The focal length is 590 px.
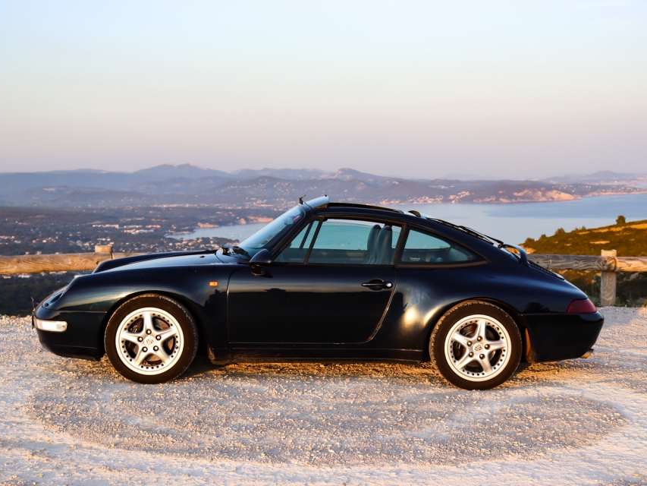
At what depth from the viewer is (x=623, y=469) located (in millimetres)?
3311

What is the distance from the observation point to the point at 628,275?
41.4m

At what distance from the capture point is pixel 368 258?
4916 mm

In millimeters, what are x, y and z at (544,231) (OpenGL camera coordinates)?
(25731, 1275, -68375)

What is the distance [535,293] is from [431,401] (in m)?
1.24

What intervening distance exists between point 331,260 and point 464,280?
3.61 feet

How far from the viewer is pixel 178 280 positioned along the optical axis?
4802 mm

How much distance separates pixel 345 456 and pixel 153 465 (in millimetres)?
1101

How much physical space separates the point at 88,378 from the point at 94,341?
1.49ft

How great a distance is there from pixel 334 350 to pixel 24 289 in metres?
17.0

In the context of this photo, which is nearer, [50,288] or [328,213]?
[328,213]

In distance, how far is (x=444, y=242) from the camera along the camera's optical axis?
16.3 ft

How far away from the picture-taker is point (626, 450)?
11.8ft

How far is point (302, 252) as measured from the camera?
15.9 ft

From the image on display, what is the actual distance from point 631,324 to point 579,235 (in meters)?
53.1

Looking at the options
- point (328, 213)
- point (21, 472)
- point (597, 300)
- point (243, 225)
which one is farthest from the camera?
point (243, 225)

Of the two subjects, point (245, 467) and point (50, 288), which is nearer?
point (245, 467)

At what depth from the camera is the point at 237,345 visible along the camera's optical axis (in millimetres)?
4774

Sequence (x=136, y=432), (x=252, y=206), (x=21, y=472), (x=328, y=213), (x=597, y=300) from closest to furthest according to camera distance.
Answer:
1. (x=21, y=472)
2. (x=136, y=432)
3. (x=328, y=213)
4. (x=597, y=300)
5. (x=252, y=206)

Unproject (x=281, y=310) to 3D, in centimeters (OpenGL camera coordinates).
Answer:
(-34, -54, -473)

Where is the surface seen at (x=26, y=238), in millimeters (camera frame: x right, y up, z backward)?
(-28930, 479, -58325)

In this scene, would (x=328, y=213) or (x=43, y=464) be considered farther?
(x=328, y=213)

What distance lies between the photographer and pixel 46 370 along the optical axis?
538cm
